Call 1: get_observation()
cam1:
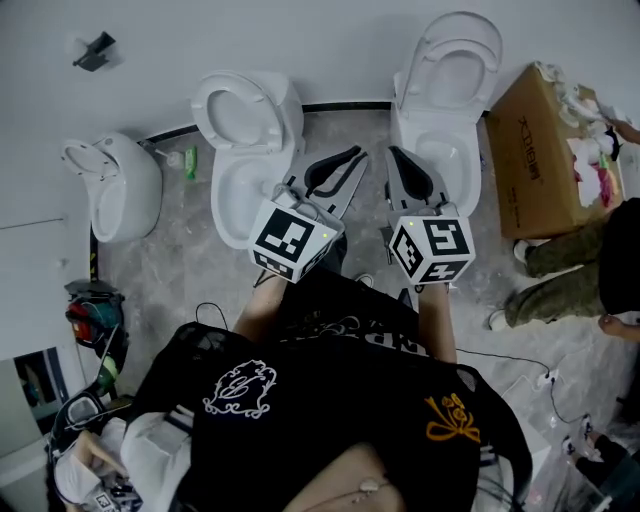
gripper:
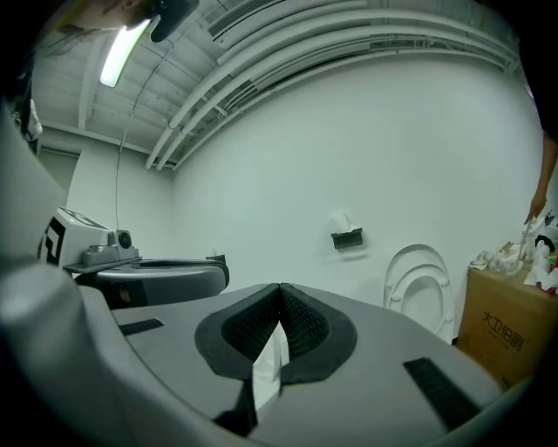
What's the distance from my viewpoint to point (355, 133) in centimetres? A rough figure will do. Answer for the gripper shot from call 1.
75
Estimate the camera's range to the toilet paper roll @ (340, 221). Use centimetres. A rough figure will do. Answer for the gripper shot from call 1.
70
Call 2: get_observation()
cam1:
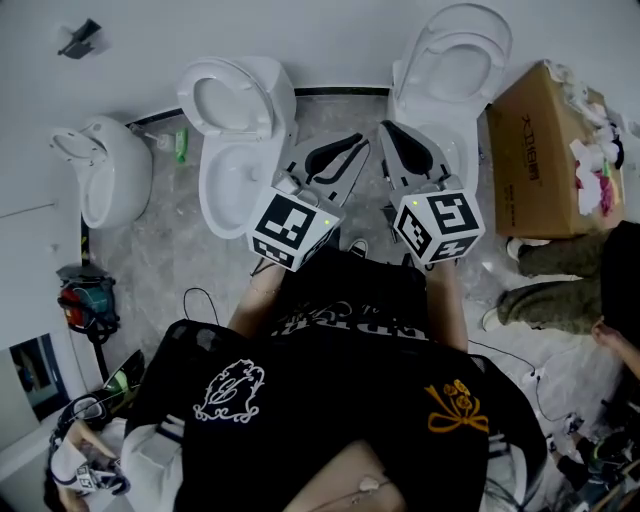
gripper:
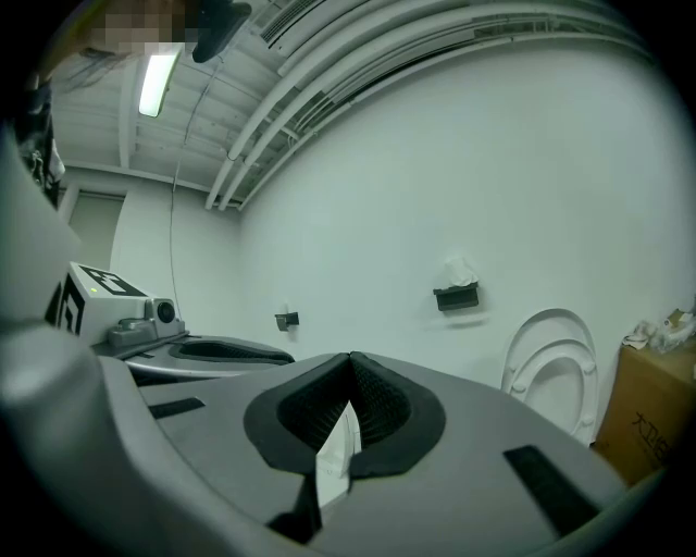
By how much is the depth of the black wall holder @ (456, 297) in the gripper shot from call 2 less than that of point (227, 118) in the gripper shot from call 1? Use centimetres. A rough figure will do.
58
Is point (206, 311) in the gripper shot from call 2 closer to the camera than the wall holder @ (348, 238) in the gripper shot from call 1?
no
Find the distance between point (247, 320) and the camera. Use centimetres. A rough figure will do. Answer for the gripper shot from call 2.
190
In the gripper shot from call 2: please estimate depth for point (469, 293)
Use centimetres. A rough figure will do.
60
